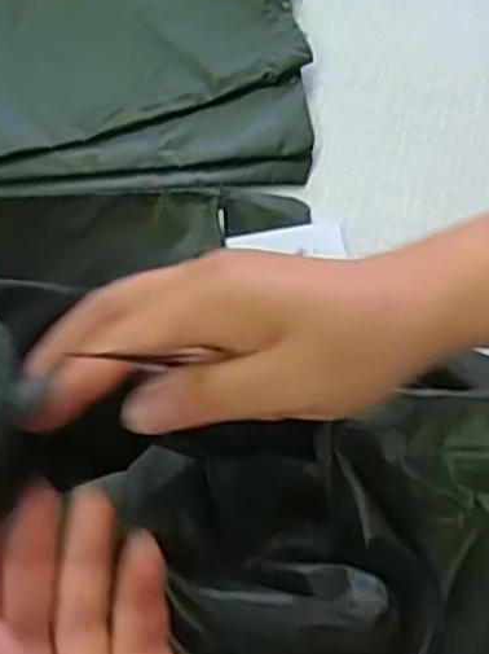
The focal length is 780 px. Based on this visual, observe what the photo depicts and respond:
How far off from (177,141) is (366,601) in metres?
0.334

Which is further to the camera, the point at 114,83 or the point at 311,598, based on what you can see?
the point at 114,83

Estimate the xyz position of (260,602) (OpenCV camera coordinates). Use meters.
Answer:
(0.007, 0.117, 0.366)

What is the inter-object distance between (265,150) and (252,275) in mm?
317

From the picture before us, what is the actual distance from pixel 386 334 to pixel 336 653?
6.03 inches

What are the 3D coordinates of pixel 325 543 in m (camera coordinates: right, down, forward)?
(0.041, 0.107, 0.424)

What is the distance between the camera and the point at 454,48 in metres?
0.607

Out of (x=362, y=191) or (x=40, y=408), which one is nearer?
(x=40, y=408)

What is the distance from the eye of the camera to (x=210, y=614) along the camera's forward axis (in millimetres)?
375

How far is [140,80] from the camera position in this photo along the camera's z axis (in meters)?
0.565

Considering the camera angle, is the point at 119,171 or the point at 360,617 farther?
the point at 119,171

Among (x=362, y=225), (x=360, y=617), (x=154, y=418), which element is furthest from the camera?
(x=362, y=225)

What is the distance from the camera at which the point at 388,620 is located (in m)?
0.335

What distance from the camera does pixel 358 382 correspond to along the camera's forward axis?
260 mm

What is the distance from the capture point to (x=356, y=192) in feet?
1.813

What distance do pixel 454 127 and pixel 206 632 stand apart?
39.2 centimetres

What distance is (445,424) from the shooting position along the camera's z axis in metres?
0.367

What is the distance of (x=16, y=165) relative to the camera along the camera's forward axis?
1.785ft

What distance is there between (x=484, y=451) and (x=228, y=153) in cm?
28.7

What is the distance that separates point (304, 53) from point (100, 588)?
16.94 inches

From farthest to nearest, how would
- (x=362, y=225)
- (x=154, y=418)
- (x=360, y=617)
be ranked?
1. (x=362, y=225)
2. (x=360, y=617)
3. (x=154, y=418)

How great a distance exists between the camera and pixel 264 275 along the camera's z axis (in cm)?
25.9

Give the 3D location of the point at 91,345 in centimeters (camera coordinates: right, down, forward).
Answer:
(-5.1, 0.5, 26.2)
